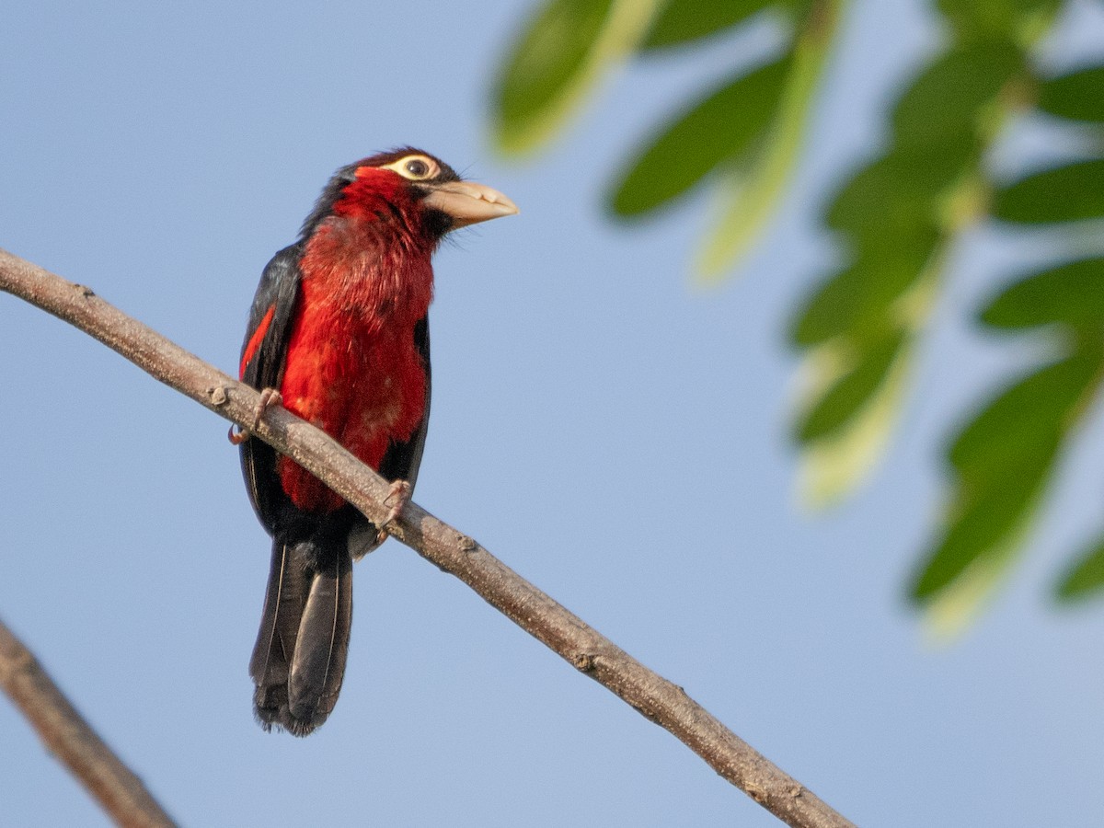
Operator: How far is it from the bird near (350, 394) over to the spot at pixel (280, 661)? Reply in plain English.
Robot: About 9.5 cm, straight-line.
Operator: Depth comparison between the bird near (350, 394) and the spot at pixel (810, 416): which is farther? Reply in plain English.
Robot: My answer is the bird near (350, 394).
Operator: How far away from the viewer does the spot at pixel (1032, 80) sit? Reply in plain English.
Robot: It's roughly 33.0 cm from the lens.
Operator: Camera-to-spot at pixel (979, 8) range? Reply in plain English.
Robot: The spot at pixel (979, 8) sits about 32.7 cm away.
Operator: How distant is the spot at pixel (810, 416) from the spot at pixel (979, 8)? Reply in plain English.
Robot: About 7.4 cm.
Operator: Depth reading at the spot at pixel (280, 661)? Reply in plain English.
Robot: Somewhere near 67.2 cm.
